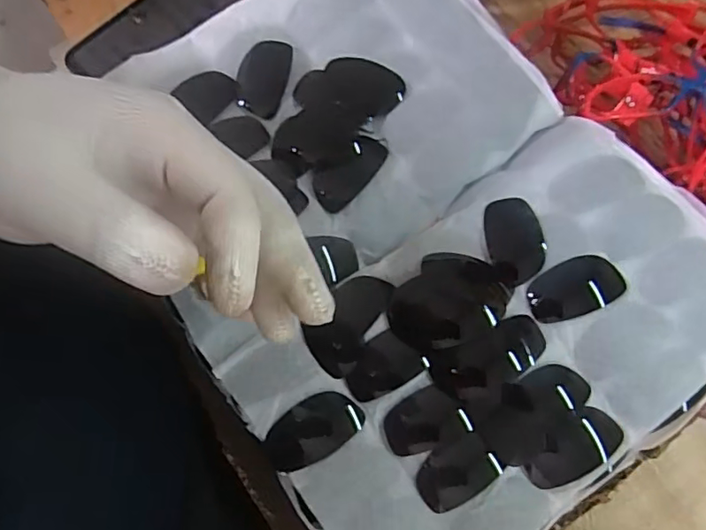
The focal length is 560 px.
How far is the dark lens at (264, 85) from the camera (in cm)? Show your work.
Edges: (275, 41), (251, 114)
True size: about 5.0 cm
Size in the image = sqrt((275 - 251)^2 + (114 - 41)^2) = 77 px
Distance = focal length * true size / size in the image = 560 * 5.0 / 77 = 36.4 cm
